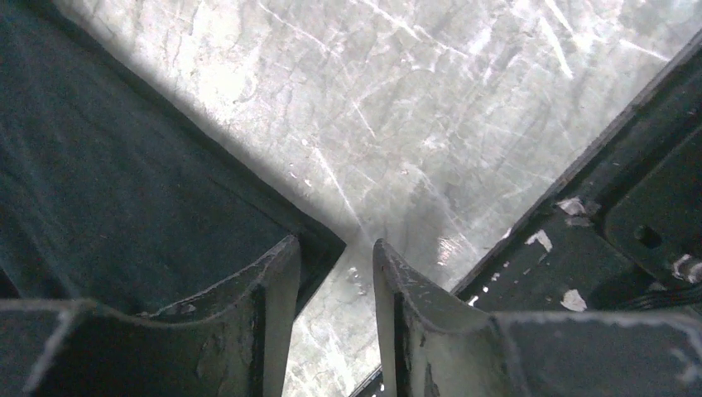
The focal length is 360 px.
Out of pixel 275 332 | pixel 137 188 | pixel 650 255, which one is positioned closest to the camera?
pixel 275 332

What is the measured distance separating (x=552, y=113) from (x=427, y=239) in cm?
7.0

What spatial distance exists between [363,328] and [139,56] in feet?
0.524

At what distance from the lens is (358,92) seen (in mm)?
145

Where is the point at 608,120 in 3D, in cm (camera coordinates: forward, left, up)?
(13.5, -9.8, 3.1)

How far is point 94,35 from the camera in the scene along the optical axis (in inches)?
6.15

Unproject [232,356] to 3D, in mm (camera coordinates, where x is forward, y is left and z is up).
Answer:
(65, 22, -29)

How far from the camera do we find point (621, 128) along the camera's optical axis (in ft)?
0.441

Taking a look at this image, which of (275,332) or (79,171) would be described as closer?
(275,332)

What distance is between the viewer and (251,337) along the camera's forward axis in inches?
3.02

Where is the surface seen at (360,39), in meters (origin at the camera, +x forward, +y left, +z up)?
(0.141, -0.004, 0.064)

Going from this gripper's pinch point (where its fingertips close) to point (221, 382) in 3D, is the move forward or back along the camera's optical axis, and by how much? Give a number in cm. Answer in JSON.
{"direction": "back", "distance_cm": 8.6}

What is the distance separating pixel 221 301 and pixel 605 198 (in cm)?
14.3

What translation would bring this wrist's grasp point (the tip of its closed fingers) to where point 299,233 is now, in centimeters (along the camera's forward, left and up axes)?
(1.2, 1.7, 0.3)

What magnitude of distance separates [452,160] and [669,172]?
0.249 ft

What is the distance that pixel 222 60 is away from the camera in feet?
0.494

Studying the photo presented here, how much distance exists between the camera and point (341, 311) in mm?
170

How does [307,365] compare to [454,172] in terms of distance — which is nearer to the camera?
[454,172]

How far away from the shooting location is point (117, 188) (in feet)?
0.553

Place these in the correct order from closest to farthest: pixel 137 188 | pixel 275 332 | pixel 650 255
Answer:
pixel 275 332, pixel 650 255, pixel 137 188

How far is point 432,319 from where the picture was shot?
6.9 centimetres

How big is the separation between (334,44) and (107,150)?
116mm

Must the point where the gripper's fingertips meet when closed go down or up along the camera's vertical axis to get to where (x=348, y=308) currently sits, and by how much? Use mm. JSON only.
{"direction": "down", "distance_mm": 33}

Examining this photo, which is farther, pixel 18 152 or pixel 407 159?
pixel 18 152

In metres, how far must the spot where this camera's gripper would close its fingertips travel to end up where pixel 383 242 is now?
0.022

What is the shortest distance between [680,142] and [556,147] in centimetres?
3.9

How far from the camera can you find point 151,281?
0.578 ft
